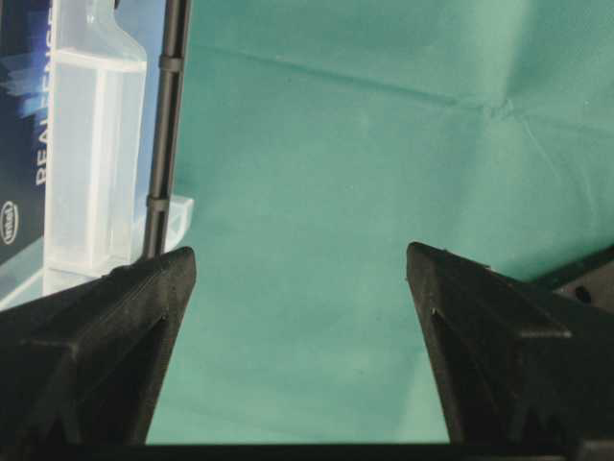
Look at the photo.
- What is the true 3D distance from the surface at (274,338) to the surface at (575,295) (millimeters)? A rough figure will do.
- Just about 185 millimeters.
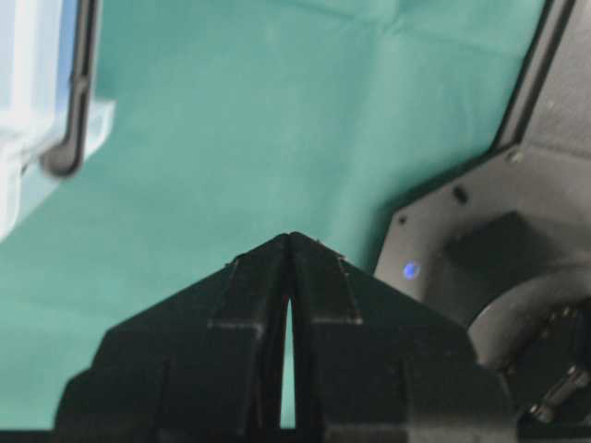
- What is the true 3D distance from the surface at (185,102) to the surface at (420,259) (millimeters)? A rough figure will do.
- Just about 188 millimeters.
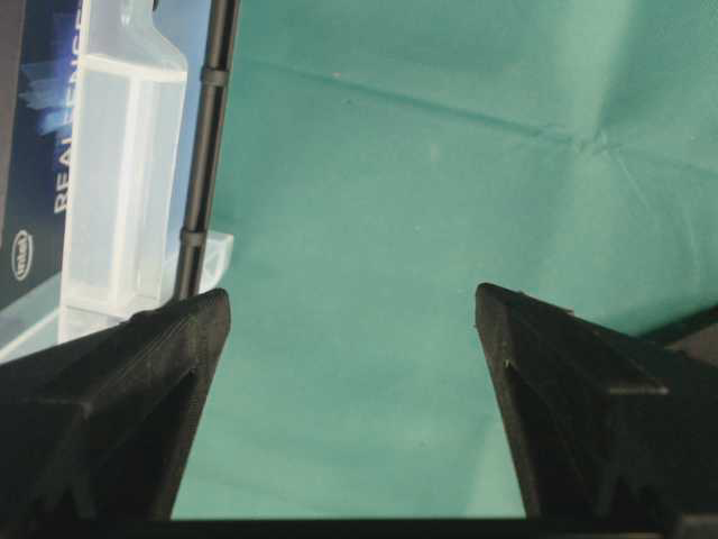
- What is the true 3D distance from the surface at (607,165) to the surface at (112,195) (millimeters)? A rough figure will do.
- Just about 240 millimeters.
